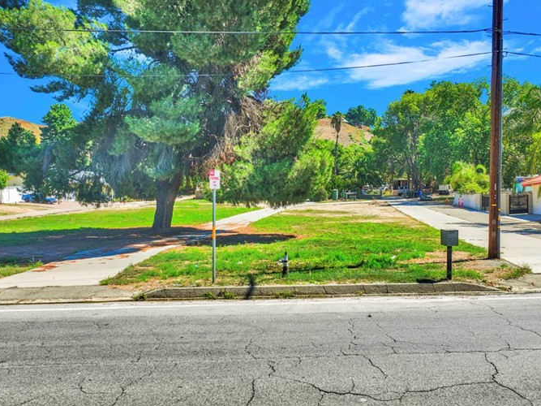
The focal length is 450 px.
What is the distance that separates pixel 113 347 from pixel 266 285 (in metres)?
3.88

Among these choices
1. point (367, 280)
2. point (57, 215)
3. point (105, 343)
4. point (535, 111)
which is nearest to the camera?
point (105, 343)

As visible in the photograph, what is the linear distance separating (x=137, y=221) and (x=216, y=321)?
990 inches

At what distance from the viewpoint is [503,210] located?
3680 cm

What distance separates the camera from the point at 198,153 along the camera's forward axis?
1883cm

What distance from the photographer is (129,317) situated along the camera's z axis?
7221 millimetres

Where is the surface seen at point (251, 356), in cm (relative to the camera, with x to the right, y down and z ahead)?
(-21, 179, 518)

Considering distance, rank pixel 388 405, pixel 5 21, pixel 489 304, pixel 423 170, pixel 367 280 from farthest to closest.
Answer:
pixel 423 170, pixel 5 21, pixel 367 280, pixel 489 304, pixel 388 405

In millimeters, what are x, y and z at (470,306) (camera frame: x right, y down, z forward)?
(3386, 1754, 7512)

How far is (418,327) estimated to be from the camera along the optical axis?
6233mm

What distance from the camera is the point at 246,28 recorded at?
53.7 ft

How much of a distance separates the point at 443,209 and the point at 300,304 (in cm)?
3708

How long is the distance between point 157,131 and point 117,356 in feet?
37.3

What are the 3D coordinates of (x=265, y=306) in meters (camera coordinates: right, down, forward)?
(-0.08, 1.80, 7.76)

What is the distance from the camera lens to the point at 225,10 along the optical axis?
52.6ft

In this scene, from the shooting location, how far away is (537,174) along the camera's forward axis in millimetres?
38789

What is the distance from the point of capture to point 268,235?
64.0 ft

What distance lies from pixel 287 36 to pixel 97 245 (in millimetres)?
12193

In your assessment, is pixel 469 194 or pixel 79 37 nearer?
pixel 79 37

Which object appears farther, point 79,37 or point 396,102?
point 396,102

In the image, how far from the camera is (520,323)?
6.37m

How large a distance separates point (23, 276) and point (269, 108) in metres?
12.0
